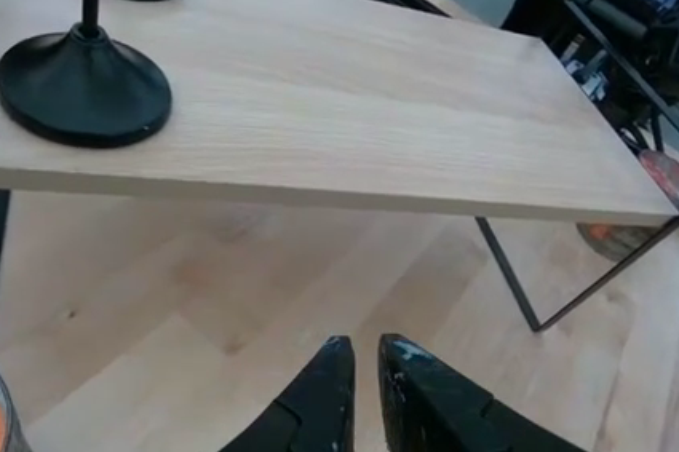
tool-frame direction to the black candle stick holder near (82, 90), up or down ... up
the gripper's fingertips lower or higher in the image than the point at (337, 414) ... higher
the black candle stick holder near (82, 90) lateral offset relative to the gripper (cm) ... 10.4 left
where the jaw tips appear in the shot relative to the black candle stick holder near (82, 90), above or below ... below
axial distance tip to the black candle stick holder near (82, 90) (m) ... 0.123
